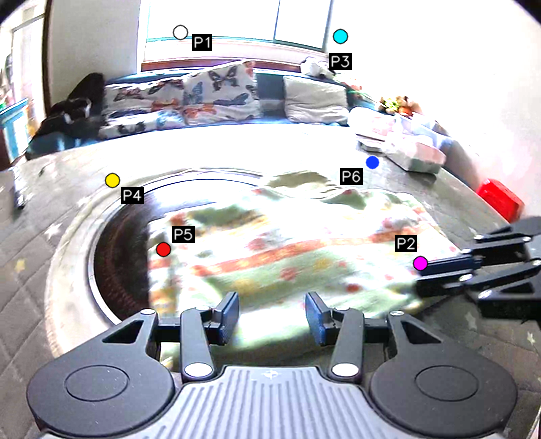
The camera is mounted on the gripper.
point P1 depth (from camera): 71.7 in
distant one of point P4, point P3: point P3
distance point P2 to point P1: 114.1 in
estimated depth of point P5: 8.2 in
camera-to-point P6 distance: 17.7 in
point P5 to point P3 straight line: 125.6 in
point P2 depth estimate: 8.1 in
